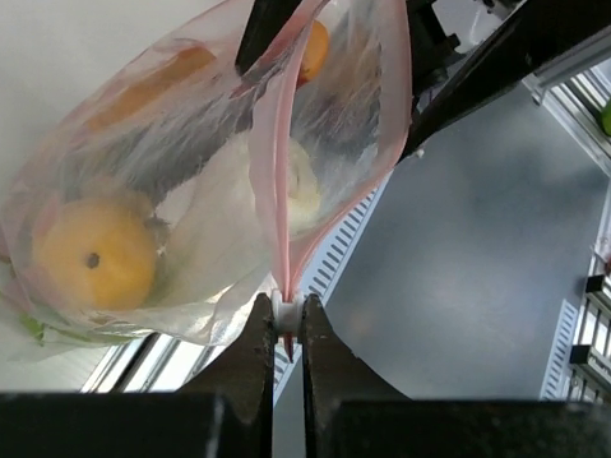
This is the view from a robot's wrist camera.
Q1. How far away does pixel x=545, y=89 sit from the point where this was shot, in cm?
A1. 83.3 centimetres.

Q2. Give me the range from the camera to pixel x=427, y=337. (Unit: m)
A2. 0.581 metres.

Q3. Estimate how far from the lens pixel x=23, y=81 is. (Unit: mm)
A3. 427 millimetres.

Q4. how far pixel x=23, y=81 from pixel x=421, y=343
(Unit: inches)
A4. 19.0 inches.

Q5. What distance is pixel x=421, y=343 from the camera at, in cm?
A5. 57.4 centimetres.

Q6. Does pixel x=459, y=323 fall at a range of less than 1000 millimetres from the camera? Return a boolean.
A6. True

